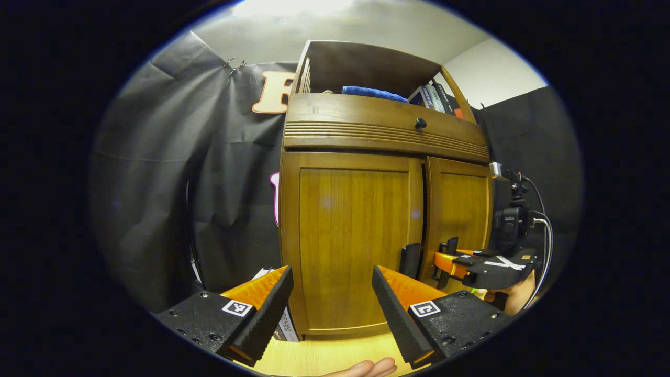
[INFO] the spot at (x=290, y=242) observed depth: 0.265m
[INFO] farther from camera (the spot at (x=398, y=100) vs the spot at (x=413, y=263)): the spot at (x=398, y=100)
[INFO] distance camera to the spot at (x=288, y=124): 0.283m
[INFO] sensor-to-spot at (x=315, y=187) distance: 0.279m
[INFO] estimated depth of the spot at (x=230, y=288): 0.494m
